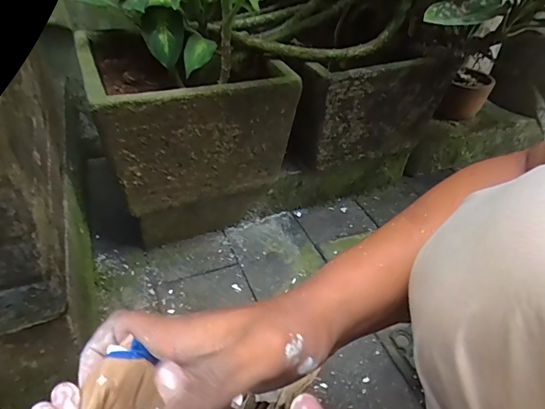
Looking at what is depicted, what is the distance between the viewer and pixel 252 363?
0.18 metres

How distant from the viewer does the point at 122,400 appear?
0.701 feet

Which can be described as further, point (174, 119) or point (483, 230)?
point (174, 119)

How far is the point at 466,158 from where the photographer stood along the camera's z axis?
1.01m

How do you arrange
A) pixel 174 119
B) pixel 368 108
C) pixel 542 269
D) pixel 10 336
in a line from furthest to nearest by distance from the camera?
pixel 368 108 > pixel 174 119 > pixel 10 336 > pixel 542 269

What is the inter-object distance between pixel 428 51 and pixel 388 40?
0.258 ft

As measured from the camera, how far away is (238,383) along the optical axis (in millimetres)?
177

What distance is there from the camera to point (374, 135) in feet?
2.55

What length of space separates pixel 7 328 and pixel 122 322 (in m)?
0.21

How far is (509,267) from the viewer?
6.58 inches

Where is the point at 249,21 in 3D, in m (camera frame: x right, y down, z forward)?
(-0.037, -0.302, 0.663)

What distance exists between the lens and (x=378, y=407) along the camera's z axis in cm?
55.1

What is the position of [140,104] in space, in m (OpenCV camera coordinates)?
(-0.170, -0.129, 0.518)

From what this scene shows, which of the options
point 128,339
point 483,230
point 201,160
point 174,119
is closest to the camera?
point 483,230

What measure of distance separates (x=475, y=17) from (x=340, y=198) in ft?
1.50

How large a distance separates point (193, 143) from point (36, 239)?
29.7 cm

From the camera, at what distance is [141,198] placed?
62.5 centimetres

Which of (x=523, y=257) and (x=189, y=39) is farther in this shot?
(x=189, y=39)

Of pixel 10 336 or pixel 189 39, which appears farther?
pixel 189 39

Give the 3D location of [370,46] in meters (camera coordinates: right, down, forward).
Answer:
(0.159, -0.255, 0.649)

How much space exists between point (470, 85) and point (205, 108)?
0.70 metres

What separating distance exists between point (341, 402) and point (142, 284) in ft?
1.19

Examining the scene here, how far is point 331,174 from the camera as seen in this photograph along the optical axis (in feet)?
2.68
